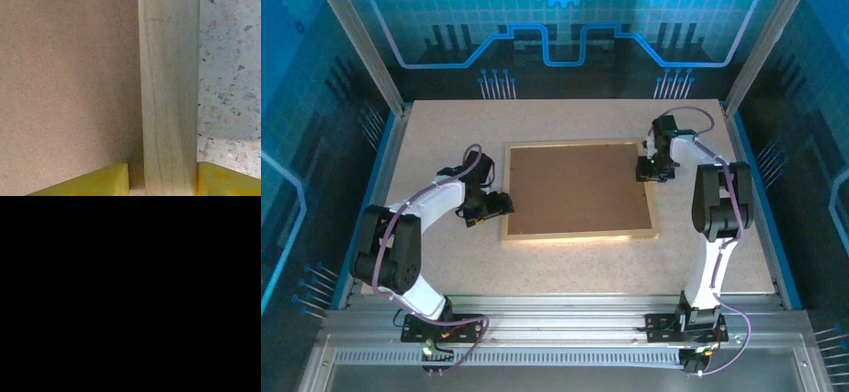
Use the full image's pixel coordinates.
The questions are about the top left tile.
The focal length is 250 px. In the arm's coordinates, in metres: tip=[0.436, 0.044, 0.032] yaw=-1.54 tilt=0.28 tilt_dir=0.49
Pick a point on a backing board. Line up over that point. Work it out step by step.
Backing board: at (41, 54)
Spot straight below the gripper: (160, 175)
Offset right in the image ≈ -0.053 m
Offset up in the image ≈ 0.044 m
Image right, in the arm's axes = (cos(yaw), sin(yaw)) = (cos(-1.54), sin(-1.54)) = (0.031, -1.000)
Image up, in the arm's axes = (-sin(yaw), cos(yaw)) = (1.000, 0.031)
Move = offset right × image right + offset up × image up = -0.053 × (0.031, -1.000) + 0.044 × (1.000, 0.031) = (0.042, 0.054) m
Goal = tip + move = (0.436, 0.044) + (0.042, 0.054) = (0.478, 0.098) m
Length of the move = √(0.042² + 0.054²) = 0.068 m
Lined up already (within 0.02 m)? 0.068 ≥ 0.02, so no
